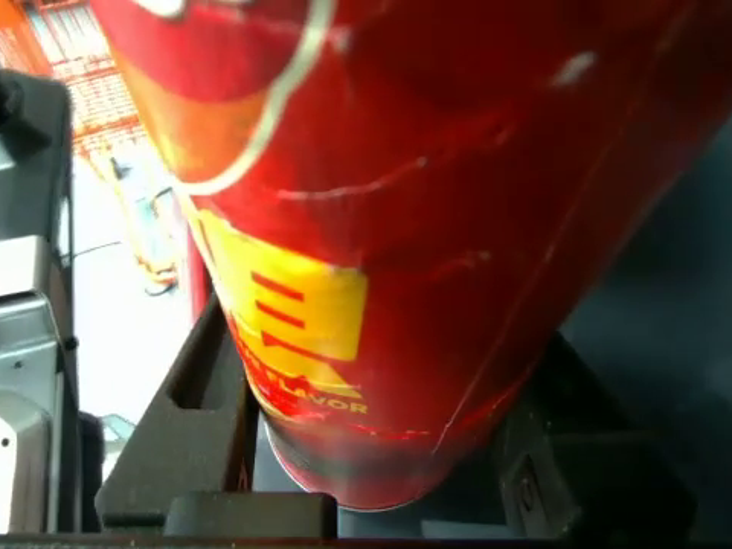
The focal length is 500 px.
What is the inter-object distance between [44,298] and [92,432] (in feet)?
0.33

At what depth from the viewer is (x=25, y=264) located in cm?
33.8

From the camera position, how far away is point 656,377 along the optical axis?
0.19m

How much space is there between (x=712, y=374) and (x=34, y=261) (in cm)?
39.7

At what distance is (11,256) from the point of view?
0.34 m

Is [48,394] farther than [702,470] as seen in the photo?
Yes

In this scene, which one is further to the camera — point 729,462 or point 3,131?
point 3,131

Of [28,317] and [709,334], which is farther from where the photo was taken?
[28,317]

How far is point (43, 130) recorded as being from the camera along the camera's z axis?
0.40 metres

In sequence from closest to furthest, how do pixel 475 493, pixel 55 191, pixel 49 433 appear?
pixel 475 493 < pixel 49 433 < pixel 55 191

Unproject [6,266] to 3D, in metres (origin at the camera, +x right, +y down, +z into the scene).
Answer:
(-0.255, -0.006, 0.336)

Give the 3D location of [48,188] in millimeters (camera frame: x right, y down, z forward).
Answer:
(-253, -69, 379)

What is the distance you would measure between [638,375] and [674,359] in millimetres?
16

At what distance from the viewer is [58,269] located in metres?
0.36

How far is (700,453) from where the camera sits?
173 millimetres

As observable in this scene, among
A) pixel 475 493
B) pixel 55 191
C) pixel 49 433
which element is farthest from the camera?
pixel 55 191

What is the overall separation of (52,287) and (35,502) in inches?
5.80

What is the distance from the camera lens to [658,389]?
7.27 inches

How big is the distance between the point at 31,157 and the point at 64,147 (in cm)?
2.8

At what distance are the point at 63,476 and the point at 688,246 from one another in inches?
13.94

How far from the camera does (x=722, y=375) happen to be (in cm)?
18.6

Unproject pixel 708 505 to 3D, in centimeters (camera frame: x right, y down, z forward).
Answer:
(10.9, 7.4, 16.6)

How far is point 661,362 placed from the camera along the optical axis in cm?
19.0
